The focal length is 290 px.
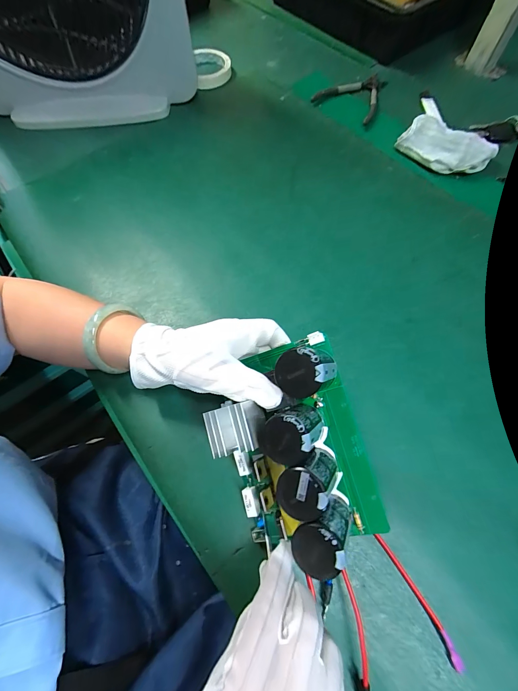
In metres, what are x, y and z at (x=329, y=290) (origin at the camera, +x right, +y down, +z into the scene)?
(0.085, -0.067, 0.356)

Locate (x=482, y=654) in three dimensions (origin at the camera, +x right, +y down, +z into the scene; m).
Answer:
(0.174, 0.241, 0.229)

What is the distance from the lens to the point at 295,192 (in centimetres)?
41.5

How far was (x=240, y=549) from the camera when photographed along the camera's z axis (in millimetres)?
258

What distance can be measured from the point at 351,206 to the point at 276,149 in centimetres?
15.8

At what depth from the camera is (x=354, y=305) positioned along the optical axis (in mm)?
348

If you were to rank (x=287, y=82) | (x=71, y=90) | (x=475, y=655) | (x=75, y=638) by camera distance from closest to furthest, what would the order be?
(x=475, y=655), (x=75, y=638), (x=71, y=90), (x=287, y=82)

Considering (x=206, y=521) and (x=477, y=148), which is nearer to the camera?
(x=206, y=521)

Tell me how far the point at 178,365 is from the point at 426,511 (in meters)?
0.259

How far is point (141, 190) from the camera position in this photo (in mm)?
432

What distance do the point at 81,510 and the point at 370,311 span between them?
0.390 m

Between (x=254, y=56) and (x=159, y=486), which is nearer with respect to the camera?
(x=159, y=486)

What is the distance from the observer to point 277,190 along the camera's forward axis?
16.34 inches

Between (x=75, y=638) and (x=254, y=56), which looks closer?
(x=75, y=638)

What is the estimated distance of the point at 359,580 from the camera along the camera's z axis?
0.249 m

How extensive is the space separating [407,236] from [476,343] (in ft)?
0.521

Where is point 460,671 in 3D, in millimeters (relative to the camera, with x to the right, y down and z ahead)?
(152, 246, 222)

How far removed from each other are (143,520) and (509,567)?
357mm

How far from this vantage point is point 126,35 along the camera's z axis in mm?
429

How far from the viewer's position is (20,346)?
0.984ft

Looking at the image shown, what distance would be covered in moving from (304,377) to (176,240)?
29.4cm

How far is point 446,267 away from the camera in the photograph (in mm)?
370

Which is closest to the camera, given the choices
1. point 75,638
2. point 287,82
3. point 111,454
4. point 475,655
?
point 475,655
